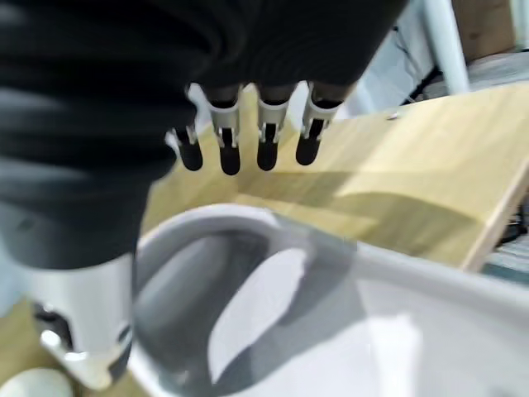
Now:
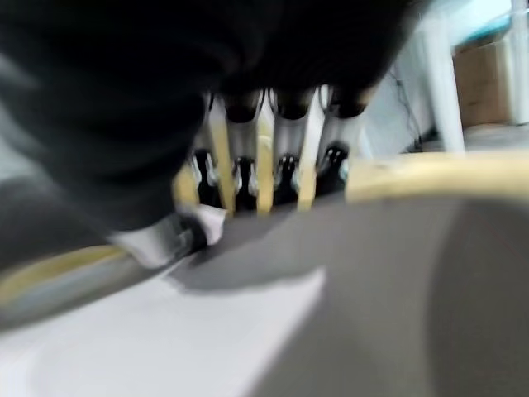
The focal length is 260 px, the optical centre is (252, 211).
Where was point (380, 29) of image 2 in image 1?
on the gripper
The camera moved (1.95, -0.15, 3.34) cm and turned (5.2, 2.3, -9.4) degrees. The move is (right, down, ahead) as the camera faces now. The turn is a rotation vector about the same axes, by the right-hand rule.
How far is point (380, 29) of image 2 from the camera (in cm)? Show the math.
Match in image 1: it moves with the camera, so can't triangulate
Depth by eye ≈ 6.3 cm
